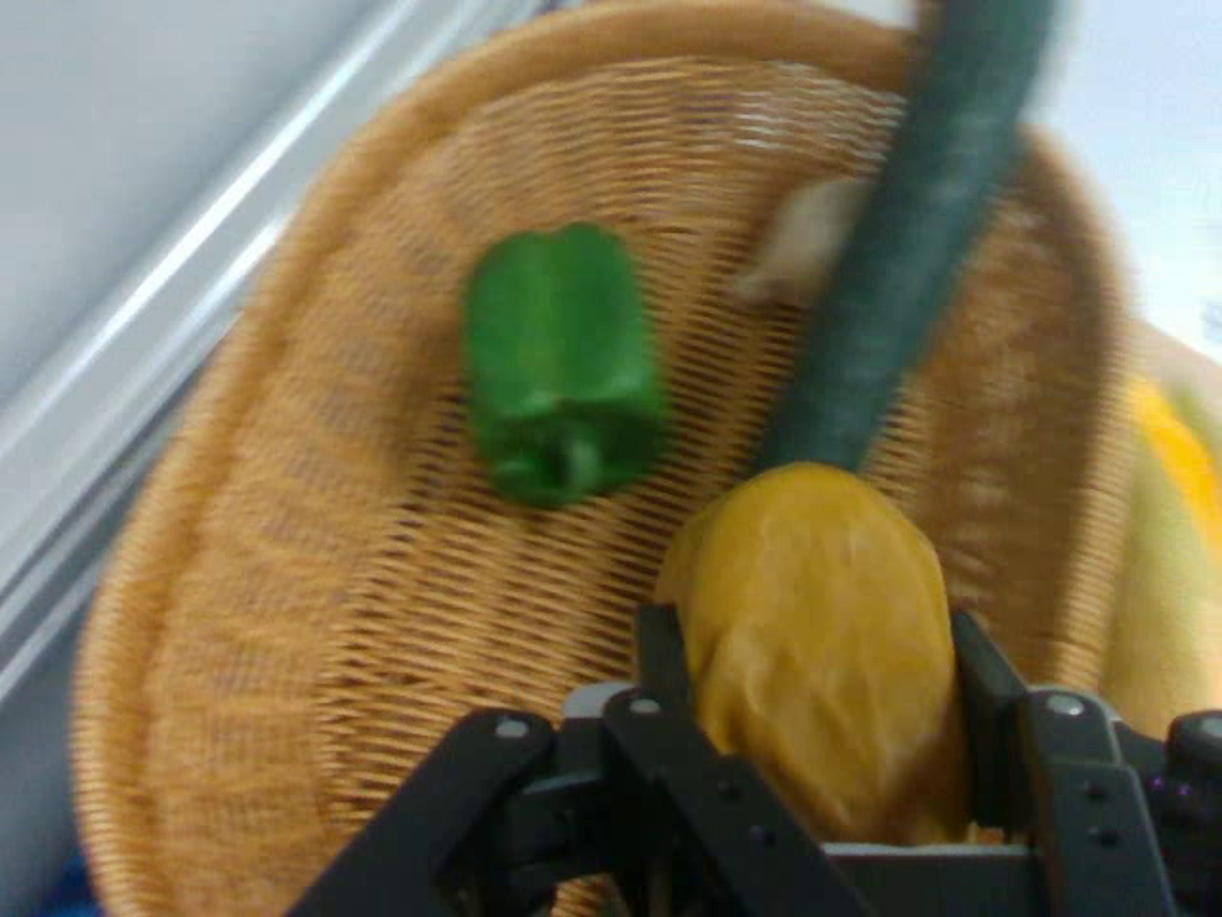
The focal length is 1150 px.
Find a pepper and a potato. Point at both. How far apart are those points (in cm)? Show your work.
Pepper: at (562, 365), depth: about 35.4 cm
Potato: at (820, 652), depth: about 15.9 cm
Gap across the image: about 7.0 cm
Depth gap = 35.4 - 15.9 = 19.5 cm
Total distance = sqrt(gap across the image^2 + depth gap^2) = sqrt(7.0^2 + 19.5^2) = 20.7 cm
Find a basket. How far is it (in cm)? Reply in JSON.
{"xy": [289, 631], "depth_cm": 37.7}
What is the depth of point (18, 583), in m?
0.463
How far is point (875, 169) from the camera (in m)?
0.350
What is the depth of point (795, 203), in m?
0.407
